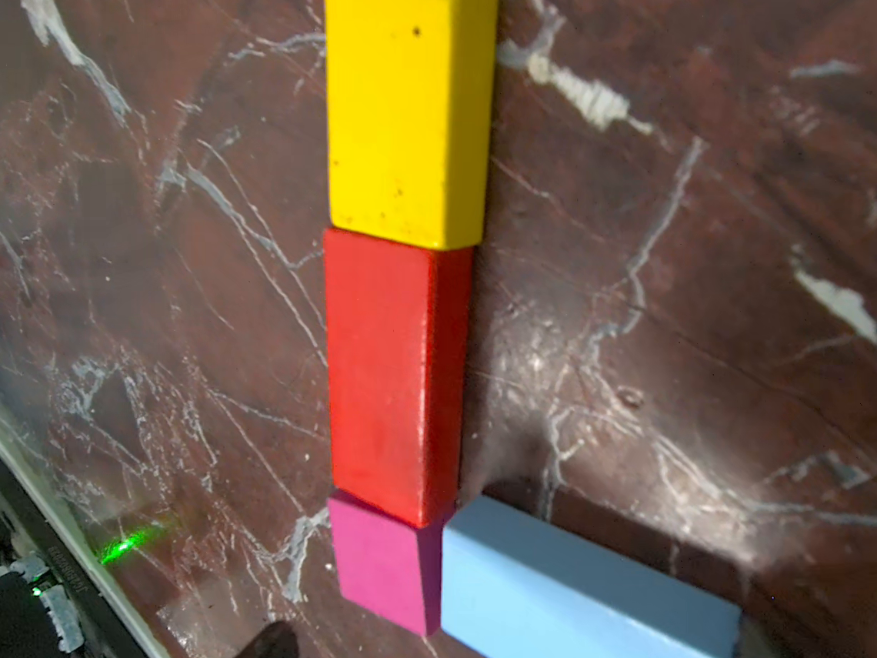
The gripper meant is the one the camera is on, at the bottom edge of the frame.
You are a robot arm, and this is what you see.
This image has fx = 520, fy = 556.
To reach the light-blue block, how far do I go left or right, up or down, forward or back (millimetres)?
Answer: Right: 13mm / down: 7mm / forward: 4mm
